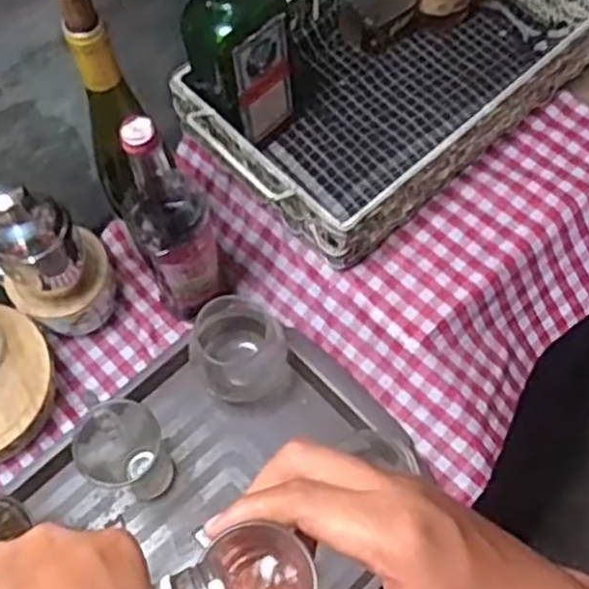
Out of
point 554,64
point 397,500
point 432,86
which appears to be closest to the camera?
point 397,500

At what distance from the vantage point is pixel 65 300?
27.94 inches

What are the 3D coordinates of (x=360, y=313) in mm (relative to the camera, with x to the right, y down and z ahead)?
(65, 19, 740)

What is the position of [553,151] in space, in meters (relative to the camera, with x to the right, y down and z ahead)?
(0.273, -0.150, 0.795)

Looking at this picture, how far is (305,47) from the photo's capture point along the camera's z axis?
2.796 feet

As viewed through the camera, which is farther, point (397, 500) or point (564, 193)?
point (564, 193)

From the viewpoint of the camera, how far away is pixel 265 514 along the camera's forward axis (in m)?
0.295

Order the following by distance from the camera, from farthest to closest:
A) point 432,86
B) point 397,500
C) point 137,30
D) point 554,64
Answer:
point 432,86, point 554,64, point 137,30, point 397,500

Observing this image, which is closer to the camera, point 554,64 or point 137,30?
point 137,30

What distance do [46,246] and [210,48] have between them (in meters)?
0.230

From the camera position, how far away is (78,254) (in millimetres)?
690

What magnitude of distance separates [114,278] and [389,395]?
0.311m

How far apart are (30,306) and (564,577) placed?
1.837 ft

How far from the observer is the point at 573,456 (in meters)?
1.352

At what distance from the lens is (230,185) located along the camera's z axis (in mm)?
804

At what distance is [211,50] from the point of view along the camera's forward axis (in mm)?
686

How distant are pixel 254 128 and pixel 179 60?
9.7cm

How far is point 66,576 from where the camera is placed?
0.243 meters

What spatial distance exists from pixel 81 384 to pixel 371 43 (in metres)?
0.486

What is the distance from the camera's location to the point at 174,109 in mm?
780

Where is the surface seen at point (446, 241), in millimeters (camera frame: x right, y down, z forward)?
(153, -53, 759)

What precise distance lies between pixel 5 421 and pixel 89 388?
89 millimetres

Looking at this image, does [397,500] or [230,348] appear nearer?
[397,500]
